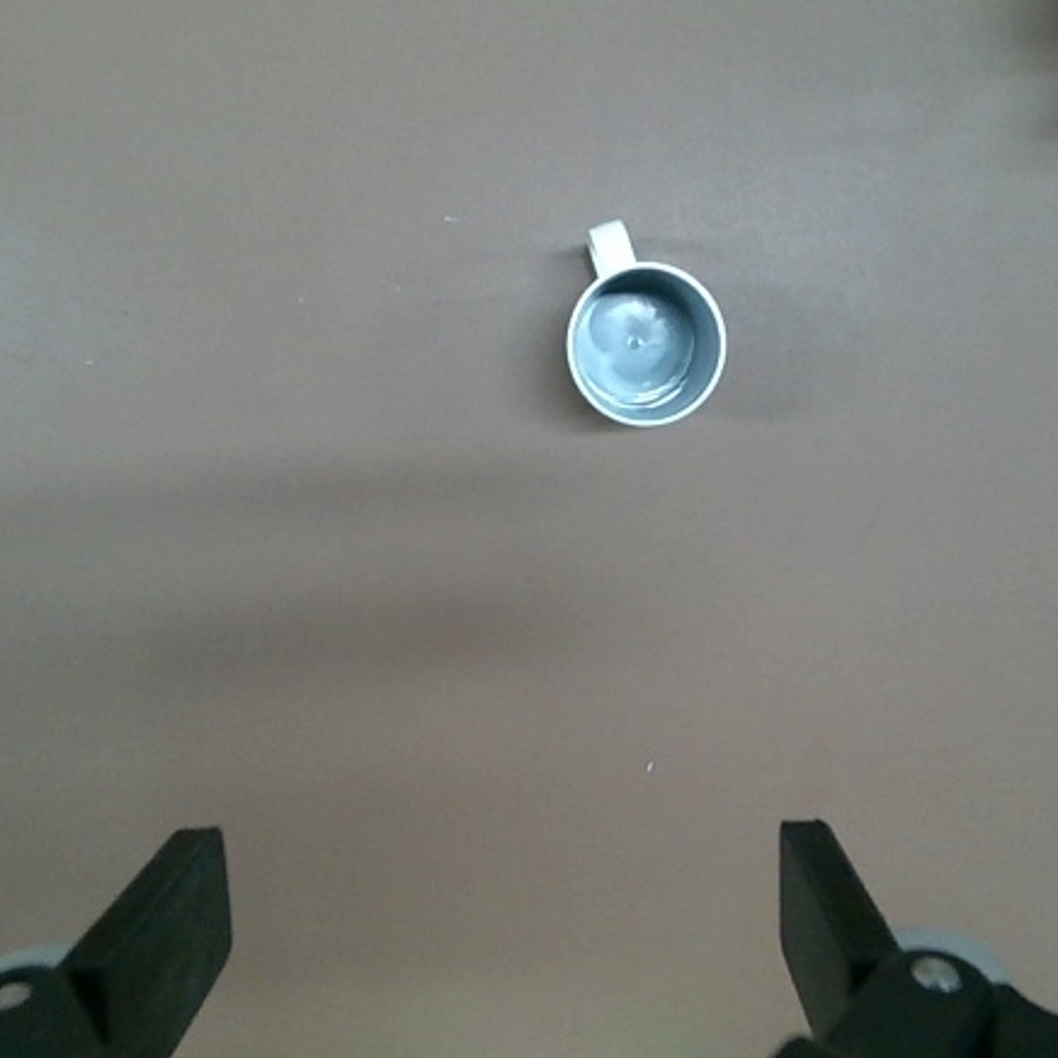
Query: Does the width of the cup at (646, 328) exceed 46 mm? Write 1 for yes and 0 for no.
Result: 1
